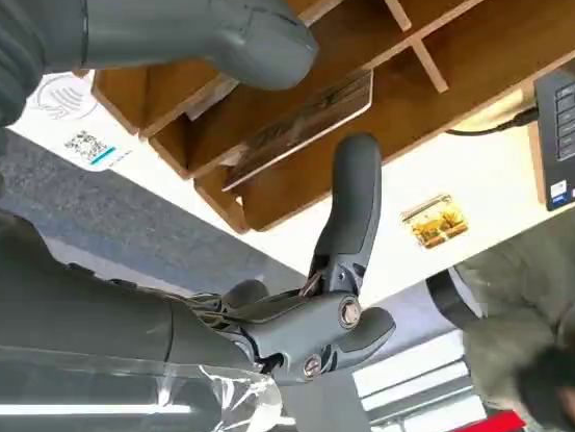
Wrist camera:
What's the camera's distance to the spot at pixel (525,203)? 50.5 centimeters
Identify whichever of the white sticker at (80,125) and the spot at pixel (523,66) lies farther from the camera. the white sticker at (80,125)
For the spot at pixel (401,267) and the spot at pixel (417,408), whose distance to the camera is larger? the spot at pixel (417,408)
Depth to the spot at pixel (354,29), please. 16.2 centimeters
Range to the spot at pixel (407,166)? 40.6 centimeters
